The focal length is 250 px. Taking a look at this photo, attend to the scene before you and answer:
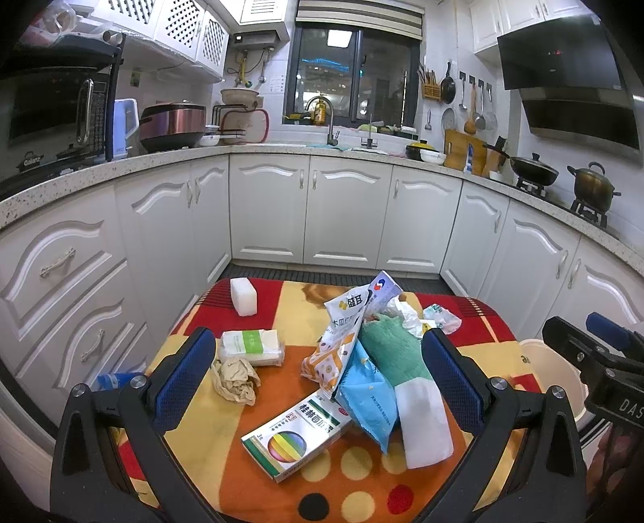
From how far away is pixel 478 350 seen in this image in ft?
1.05

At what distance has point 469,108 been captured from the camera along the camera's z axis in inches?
49.78

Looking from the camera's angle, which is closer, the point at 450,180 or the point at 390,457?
the point at 390,457

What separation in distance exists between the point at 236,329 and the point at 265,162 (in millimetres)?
1113

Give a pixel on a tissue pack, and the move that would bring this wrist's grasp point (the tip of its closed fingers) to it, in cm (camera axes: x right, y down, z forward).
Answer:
[252, 346], offset (-8.2, 6.8, 15.7)

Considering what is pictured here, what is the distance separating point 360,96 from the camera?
5.327 feet

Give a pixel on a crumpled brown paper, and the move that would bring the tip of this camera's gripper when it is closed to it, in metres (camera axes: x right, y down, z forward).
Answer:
[236, 380], offset (-0.085, 0.086, 0.094)

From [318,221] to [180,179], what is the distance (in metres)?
0.81

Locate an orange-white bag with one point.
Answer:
[338,342]

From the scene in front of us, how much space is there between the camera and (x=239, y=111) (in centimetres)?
154.2

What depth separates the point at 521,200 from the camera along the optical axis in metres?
0.75

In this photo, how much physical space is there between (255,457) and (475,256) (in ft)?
4.40

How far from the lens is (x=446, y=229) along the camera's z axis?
1.40 metres

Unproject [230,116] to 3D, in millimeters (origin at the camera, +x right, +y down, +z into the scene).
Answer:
(-671, -1114, 1557)

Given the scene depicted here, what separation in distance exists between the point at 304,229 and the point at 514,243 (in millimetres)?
1110

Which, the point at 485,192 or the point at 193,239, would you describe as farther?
the point at 485,192

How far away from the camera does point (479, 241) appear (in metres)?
1.11

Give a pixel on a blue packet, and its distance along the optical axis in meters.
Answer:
(368,398), 0.178 meters

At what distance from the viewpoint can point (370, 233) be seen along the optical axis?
1.43 metres

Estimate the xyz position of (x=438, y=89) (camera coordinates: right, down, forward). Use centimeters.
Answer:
(90.2, -131.8, 136.9)

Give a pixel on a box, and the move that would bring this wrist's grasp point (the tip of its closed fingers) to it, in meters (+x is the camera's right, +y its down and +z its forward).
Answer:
(296, 439), offset (-0.020, 0.122, 0.050)

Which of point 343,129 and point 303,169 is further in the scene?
point 343,129
